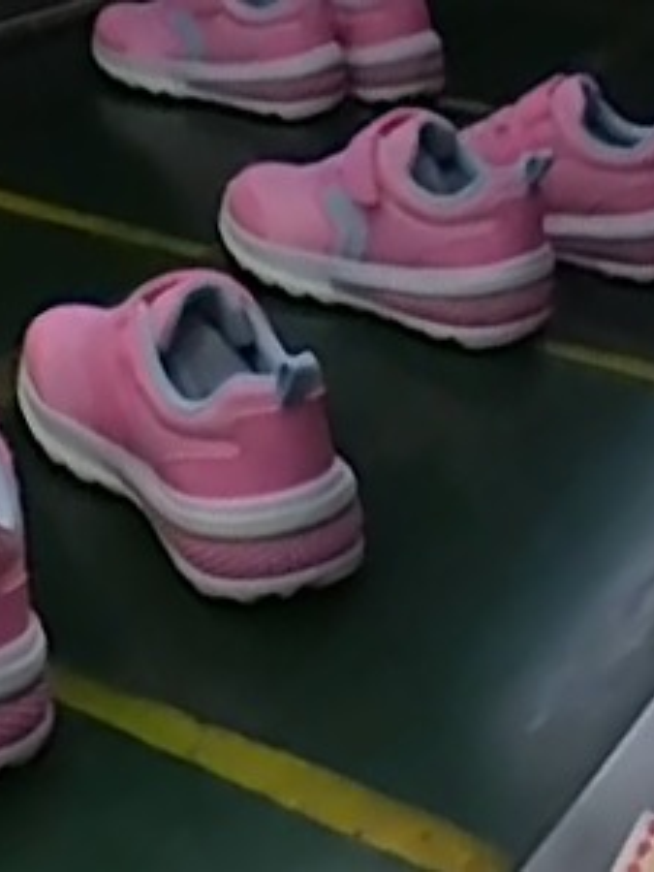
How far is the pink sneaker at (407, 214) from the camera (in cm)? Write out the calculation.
Edge pixels: (224, 188), (553, 287)
Actual size across the line of sight ≈ 18.4 cm
Size in pixels = √((553 − 224)² + (287 − 188)²) = 344 px
Focal length ≈ 1630 px
Depth = focal length × actual size ÷ size in pixels = 1630 × 18.4 ÷ 344 = 87.2 cm
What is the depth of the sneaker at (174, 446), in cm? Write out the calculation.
Edge pixels: (61, 304), (344, 578)
Actual size across the line of sight ≈ 16.4 cm
Size in pixels = √((344 − 61)² + (578 − 304)²) = 394 px
Depth = focal length × actual size ÷ size in pixels = 1630 × 16.4 ÷ 394 = 67.8 cm
